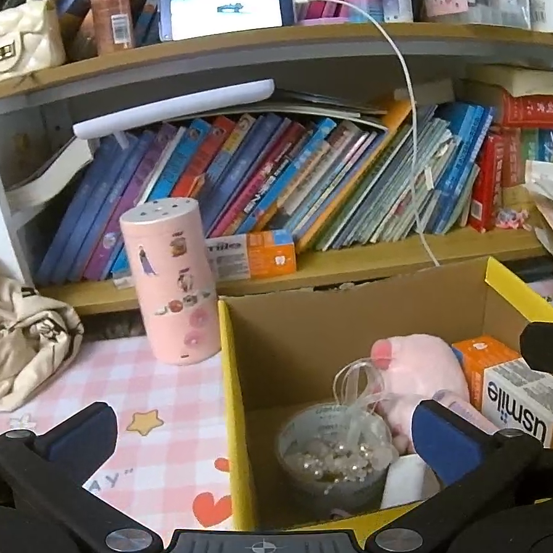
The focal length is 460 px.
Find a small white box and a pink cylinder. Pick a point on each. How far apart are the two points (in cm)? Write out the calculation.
Small white box: at (529, 401), depth ≈ 27.1 cm
Pink cylinder: at (163, 232), depth ≈ 42.8 cm
Gap across the image ≈ 30.6 cm
Depth gap = 42.8 - 27.1 = 15.7 cm
Total distance = √(gap across the image² + depth gap²) = √(30.6² + 15.7²) = 34.4 cm
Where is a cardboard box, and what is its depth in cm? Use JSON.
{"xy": [286, 343], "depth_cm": 38.0}
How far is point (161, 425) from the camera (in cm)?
41.2
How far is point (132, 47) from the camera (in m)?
0.449
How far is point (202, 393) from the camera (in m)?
0.448
